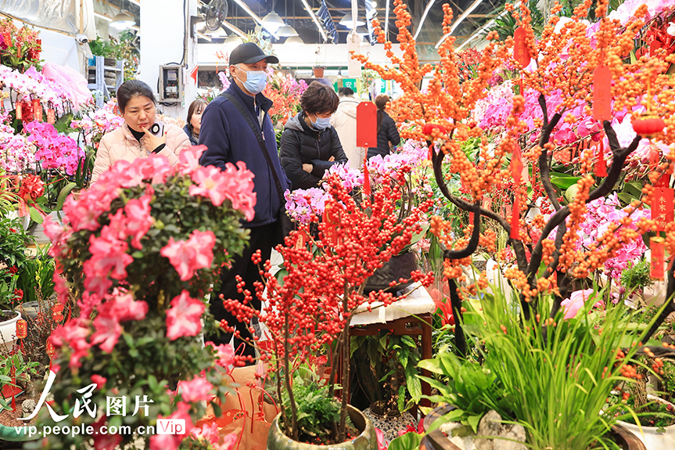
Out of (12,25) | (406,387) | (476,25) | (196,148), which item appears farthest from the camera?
(476,25)

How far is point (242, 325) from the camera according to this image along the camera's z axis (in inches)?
111

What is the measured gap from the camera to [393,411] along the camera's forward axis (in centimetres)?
245

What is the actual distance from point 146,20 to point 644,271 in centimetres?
770

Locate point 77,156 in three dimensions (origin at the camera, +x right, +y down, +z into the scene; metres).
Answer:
(-1.77, -0.46, 3.91)

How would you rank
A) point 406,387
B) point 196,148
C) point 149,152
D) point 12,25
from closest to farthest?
point 196,148 < point 406,387 < point 149,152 < point 12,25

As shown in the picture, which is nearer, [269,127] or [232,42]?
[269,127]

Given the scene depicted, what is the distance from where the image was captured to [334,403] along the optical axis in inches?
55.5

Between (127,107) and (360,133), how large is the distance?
1.25m

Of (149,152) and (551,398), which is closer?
(551,398)

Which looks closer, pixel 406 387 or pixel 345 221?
pixel 345 221

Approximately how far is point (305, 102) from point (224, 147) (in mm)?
964

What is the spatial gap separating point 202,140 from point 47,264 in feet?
4.47

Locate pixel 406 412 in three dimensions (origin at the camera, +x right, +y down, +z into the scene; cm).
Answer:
(30, 81, 244)

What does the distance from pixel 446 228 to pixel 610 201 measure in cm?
72

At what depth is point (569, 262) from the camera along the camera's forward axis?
117 centimetres

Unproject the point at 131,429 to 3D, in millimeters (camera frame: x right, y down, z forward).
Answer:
(-293, 291, 813)

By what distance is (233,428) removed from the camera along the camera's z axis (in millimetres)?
1510

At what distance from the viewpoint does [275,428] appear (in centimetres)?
131

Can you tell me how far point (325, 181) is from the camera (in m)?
2.84

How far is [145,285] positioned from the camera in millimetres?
842

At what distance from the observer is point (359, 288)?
1.44 meters

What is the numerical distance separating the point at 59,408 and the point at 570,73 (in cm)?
114
